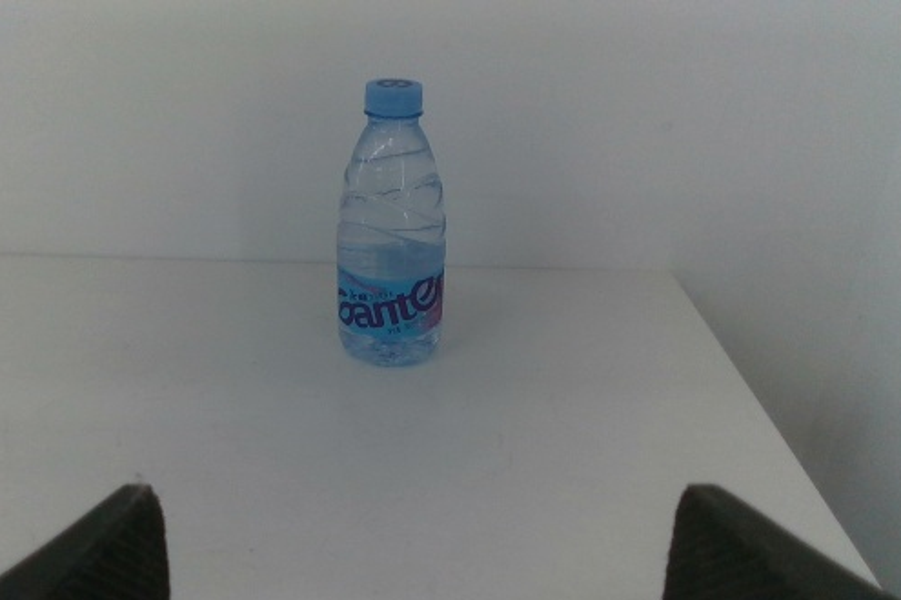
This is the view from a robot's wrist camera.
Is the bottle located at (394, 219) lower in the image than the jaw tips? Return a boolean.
False.

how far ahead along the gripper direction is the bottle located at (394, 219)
That'd be 36.7 centimeters.

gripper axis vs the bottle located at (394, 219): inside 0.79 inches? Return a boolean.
false

